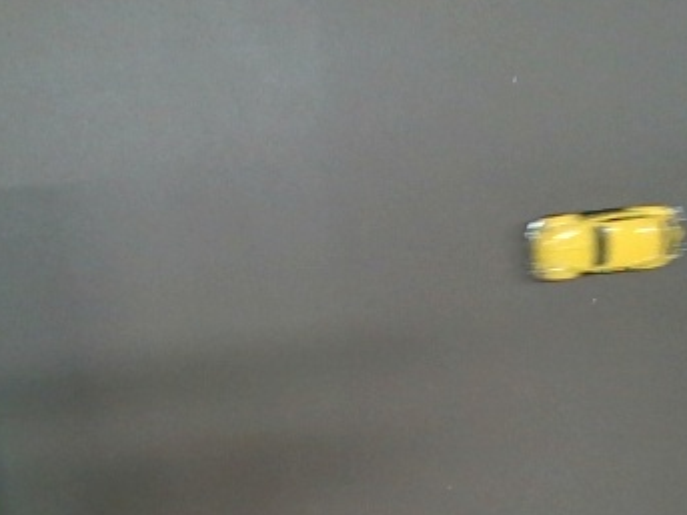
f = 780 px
Between pixel [579, 513] and pixel [29, 233], which is nearer the lens? Pixel [29, 233].
What depth does the camera see pixel [1, 341] at? 21.1 inches.
How far apart are pixel [613, 231] and pixel [579, 513] in real space, point to point? 9.0 inches.
If you stretched a string from pixel [29, 233] straight to pixel [373, 187], how long would it be? 9.8 inches.
Please tell me the depth of pixel [353, 303] as seen from the camera. 23.0 inches.
At what distance from the camera does pixel [373, 187] appear? 22.7 inches.
